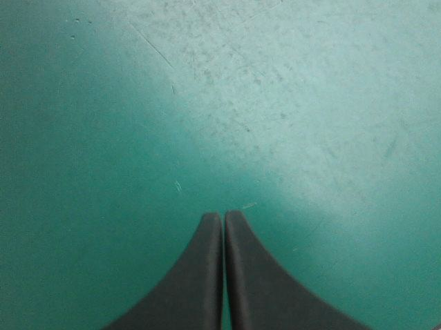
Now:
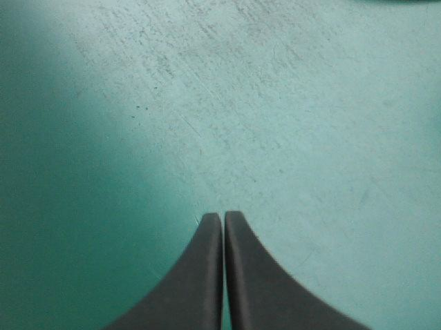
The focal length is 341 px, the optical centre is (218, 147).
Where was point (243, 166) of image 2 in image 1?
[233, 109]
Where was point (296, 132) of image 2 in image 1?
[305, 57]
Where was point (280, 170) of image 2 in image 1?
[282, 115]
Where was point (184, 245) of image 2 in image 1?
[162, 216]
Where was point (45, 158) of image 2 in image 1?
out of view
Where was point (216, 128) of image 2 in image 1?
[193, 54]
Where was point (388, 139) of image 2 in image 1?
[431, 66]
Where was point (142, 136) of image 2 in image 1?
[90, 67]
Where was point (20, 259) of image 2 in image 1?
out of view
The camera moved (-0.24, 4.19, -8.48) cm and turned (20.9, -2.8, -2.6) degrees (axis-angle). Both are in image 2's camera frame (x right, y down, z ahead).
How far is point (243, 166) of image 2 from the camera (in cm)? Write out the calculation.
In image 1: (233, 109)
Lens distortion: small
With the camera's turn undone = (233, 109) rotated by (-20.9, 2.8, 2.6) degrees = (249, 237)
Disparity in y = 237 − 166 = 71 px
Pixels from centre = 237 − 147 = 90 px
Depth = (focal length × move down − pixels from centre × move ahead) / disparity = (341 × 4.19 − 90 × (-8.48)) / 71 = (1428.79 − (-763.2)) / 71 = 2191.99 / 71 = 30.9 cm
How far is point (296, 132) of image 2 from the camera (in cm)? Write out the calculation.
In image 1: (305, 57)
Lens distortion: small
With the camera's turn undone = (305, 57) rotated by (-20.9, 2.8, 2.6) degrees = (322, 188)
Disparity in y = 188 − 132 = 56 px
Pixels from centre = 188 − 147 = 41 px
Depth = (focal length × move down − pixels from centre × move ahead) / disparity = (341 × 4.19 − 41 × (-8.48)) / 56 = (1428.79 − (-347.68)) / 56 = 1776.47 / 56 = 31.7 cm
